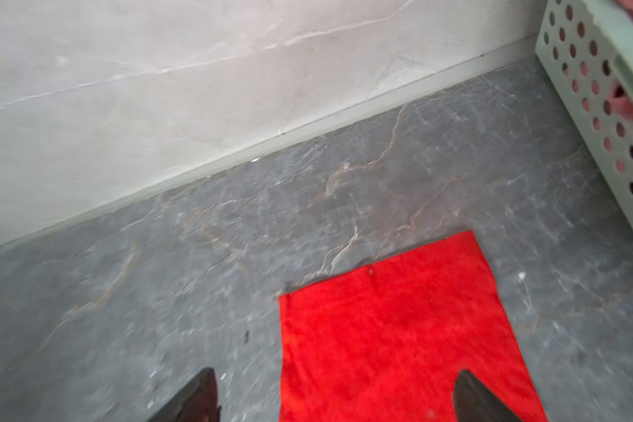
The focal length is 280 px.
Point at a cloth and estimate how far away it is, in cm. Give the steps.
Position in the image: (385, 330)
Opposite edges: (279, 418), (514, 337)
Size in pixels = √((514 - 279)² + (418 - 337)²) = 249 px
Actual size ≈ 18.0 cm
Distance = focal length × actual size / size in pixels = 280 × 18.0 / 249 = 20.2 cm
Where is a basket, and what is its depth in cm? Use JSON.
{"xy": [594, 51], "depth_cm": 16.0}
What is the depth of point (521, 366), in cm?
17.5
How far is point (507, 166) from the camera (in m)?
0.211
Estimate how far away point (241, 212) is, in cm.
29.3
